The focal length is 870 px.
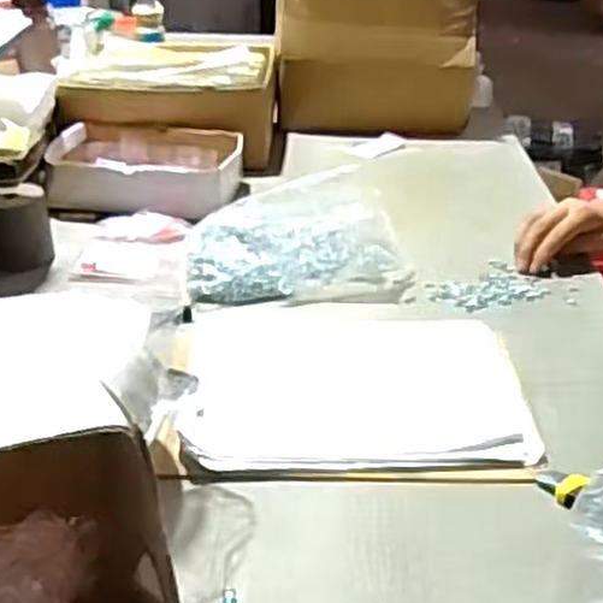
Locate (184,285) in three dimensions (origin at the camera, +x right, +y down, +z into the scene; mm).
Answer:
(-133, -17, 986)

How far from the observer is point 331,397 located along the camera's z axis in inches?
31.77

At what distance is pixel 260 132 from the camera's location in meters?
1.340

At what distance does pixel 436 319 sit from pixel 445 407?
0.167m

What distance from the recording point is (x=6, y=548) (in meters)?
0.505

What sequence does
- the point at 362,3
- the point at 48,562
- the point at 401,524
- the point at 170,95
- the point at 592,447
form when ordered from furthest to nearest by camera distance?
1. the point at 362,3
2. the point at 170,95
3. the point at 592,447
4. the point at 401,524
5. the point at 48,562

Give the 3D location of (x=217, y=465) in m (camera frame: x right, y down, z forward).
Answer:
(-0.068, 0.132, 0.692)

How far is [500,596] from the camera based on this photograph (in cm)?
58.1

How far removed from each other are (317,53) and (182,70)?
0.939 feet

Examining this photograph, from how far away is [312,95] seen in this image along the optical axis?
60.12 inches

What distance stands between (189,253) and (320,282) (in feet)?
0.530

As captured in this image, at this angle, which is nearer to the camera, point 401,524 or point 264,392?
point 401,524

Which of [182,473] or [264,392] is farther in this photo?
[264,392]

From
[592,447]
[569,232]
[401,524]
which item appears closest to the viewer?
[401,524]

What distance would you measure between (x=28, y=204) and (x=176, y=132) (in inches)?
14.31

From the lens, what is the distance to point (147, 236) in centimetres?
108.4

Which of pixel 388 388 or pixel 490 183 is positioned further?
pixel 490 183

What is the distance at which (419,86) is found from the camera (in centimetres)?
150.7

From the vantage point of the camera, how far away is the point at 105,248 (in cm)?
105.8

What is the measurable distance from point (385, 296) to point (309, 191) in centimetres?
17.1

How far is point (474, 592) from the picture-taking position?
23.00 inches

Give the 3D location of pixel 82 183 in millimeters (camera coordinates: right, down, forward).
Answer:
(-293, -157, 1167)

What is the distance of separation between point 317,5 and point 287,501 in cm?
101.8
